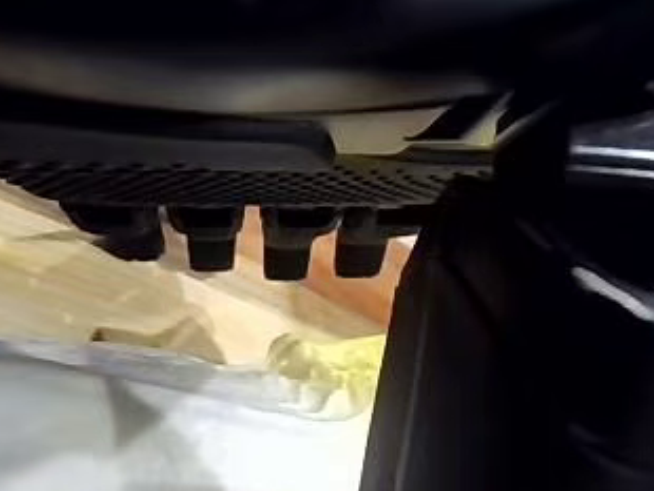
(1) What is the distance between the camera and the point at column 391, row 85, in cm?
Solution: 5.3cm
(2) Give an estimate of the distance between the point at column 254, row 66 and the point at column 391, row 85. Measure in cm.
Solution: 1.1cm
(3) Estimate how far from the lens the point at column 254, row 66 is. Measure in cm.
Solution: 5.0cm
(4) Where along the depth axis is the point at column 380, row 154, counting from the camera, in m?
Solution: 0.070m
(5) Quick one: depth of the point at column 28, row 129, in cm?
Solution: 5.9cm
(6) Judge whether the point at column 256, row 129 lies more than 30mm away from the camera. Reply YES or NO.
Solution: YES
